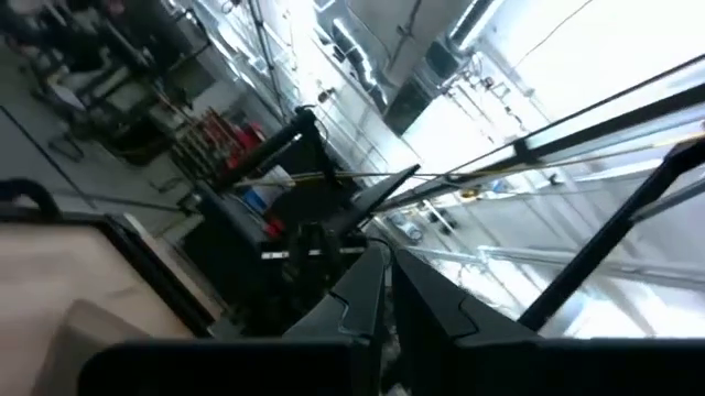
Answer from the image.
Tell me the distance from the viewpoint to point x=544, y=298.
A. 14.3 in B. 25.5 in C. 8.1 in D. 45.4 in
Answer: B
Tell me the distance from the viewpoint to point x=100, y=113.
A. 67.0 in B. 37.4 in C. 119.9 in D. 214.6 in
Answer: C
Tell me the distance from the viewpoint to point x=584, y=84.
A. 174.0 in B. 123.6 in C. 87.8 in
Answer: C
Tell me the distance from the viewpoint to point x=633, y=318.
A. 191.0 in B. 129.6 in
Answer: B
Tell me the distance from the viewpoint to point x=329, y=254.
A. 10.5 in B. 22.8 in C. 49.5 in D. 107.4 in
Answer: B
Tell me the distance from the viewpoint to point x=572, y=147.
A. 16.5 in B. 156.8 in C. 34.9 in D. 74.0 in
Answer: D
